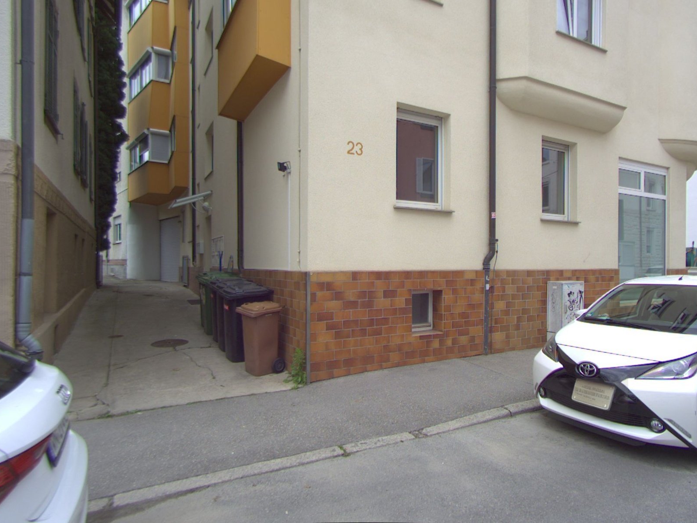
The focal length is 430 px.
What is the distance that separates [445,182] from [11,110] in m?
5.29

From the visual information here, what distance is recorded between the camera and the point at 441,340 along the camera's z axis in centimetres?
631

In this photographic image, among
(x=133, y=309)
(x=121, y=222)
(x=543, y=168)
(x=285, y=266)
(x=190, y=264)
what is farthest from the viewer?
(x=121, y=222)

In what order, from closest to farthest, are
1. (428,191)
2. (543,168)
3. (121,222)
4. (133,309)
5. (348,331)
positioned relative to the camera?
(348,331) < (428,191) < (543,168) < (133,309) < (121,222)

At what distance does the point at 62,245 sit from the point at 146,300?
3.88m

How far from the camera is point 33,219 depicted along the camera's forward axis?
5444 mm

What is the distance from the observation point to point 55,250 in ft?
23.4

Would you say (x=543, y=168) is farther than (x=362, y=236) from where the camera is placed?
Yes

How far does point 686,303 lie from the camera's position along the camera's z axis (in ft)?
17.7

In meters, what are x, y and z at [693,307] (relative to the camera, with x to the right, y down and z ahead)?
(4.42, 0.56, 5.29)

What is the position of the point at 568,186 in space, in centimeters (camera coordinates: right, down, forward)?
(422, -138, 805)

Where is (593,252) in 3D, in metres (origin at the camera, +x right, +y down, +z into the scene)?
(4.84, -0.18, 8.25)

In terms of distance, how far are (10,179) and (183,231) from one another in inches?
490

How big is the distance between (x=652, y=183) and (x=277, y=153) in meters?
8.82

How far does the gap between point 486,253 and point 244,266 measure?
437cm

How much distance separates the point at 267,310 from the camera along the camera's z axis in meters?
5.84

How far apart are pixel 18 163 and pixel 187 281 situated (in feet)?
38.3

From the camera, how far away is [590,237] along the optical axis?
26.8 ft

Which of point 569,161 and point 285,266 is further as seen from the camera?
point 569,161

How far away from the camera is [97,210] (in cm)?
1612

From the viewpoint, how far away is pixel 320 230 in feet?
18.2

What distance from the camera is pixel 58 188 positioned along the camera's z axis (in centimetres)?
763

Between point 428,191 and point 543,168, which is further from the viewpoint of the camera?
point 543,168
